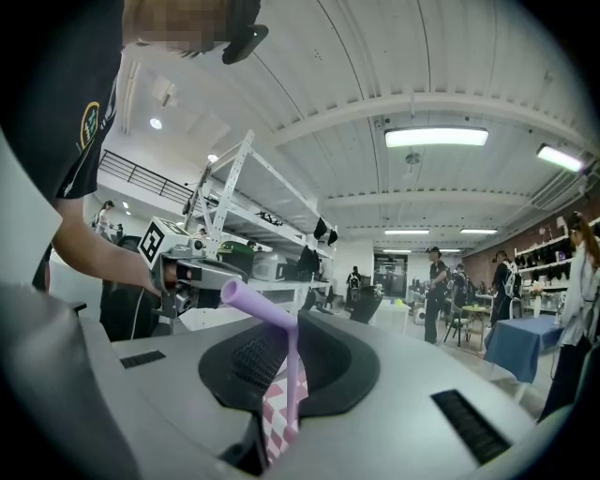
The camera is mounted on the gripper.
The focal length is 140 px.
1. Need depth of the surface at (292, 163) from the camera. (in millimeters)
2139 millimeters.
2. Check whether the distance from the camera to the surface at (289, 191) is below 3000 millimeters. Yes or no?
Yes.
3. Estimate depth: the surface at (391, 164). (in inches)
72.5 inches.
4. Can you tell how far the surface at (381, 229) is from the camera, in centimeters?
419.6 centimeters.
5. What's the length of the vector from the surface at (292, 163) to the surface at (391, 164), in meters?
1.592 meters.
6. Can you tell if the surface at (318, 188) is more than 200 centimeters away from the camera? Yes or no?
Yes.
